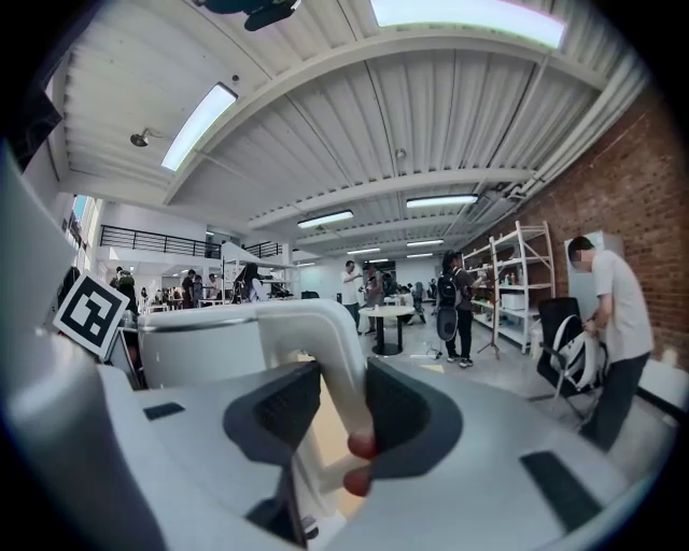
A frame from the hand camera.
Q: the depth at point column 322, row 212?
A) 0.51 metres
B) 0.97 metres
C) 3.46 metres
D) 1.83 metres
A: C
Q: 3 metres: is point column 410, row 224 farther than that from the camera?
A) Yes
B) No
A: A
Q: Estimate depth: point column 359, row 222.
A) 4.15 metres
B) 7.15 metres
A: A
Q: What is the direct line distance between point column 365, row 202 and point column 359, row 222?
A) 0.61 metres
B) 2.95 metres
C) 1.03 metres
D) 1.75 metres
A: C
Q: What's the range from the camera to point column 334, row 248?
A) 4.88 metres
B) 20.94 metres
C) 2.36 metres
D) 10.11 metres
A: A
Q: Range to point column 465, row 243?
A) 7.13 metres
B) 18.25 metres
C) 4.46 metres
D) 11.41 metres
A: C
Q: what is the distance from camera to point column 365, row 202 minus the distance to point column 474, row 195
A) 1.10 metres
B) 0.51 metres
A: A
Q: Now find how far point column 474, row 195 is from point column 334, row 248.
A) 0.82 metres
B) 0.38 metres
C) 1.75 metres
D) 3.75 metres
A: D
